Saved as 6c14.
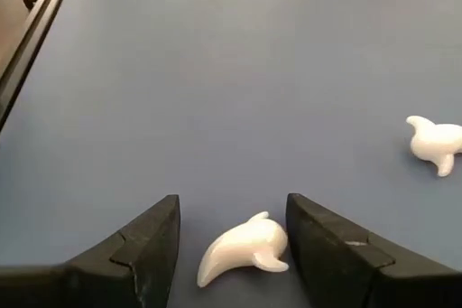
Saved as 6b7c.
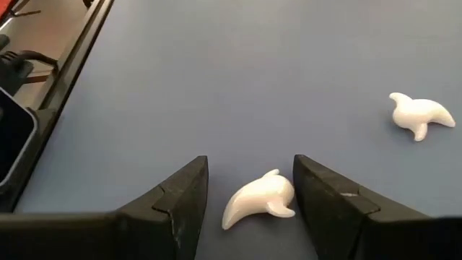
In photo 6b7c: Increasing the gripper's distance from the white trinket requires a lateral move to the left.
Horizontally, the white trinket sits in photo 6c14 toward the right.
